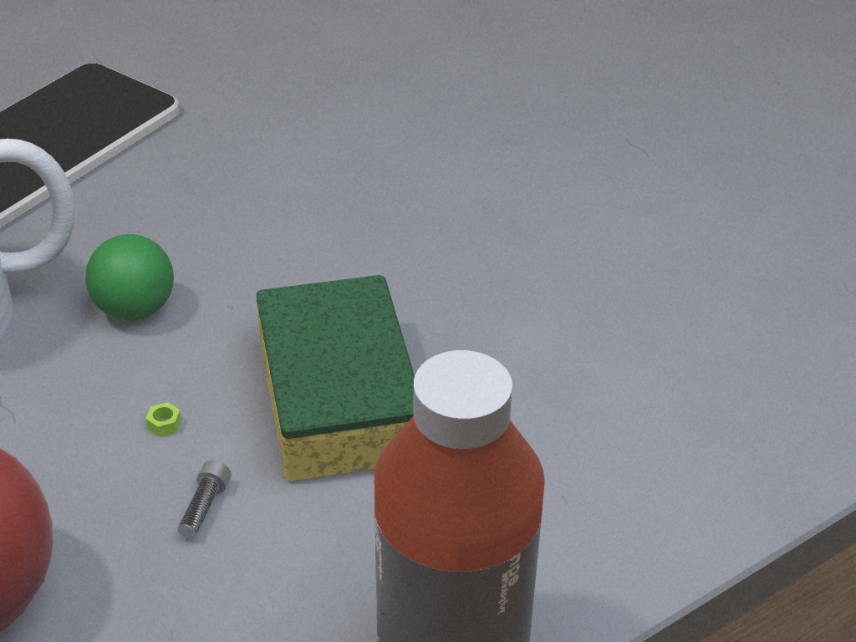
Query: What's the camera's distance to the bottle at (457, 511)?
[1] 43.2 cm
[2] 245.6 cm
[3] 137.6 cm
[4] 77.1 cm
Result: [1]
Query: Depth-wise, which is further back, the bolt at (204, 496) or point (794, 236)?
[1] the bolt at (204, 496)
[2] point (794, 236)
Result: [2]
Query: Of the two, the ball at (129, 277) and point (534, 462), which one is farther back?
[1] point (534, 462)
[2] the ball at (129, 277)
Result: [2]
